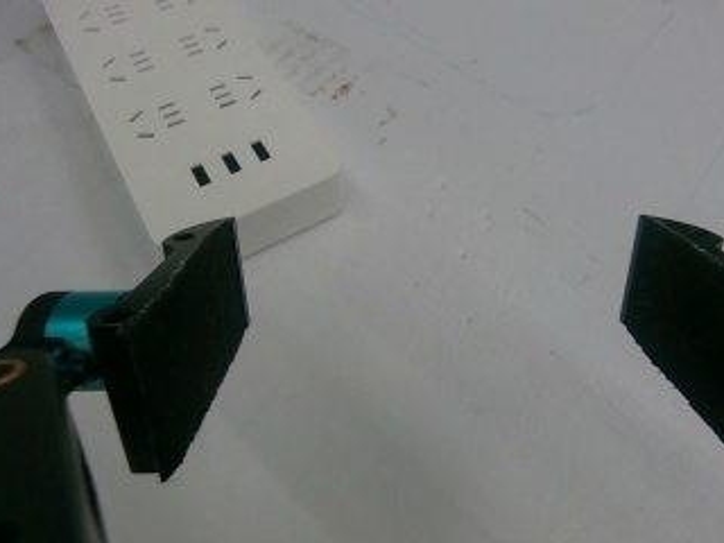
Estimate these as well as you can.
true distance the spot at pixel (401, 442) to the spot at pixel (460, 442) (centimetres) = 2.3
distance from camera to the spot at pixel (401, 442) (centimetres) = 19.1
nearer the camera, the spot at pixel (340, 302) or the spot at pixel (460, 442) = spot at pixel (460, 442)
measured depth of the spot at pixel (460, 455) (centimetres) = 18.8
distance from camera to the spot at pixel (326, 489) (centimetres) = 18.3
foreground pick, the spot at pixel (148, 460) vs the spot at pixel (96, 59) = spot at pixel (148, 460)
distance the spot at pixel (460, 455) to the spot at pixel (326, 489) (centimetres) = 5.2
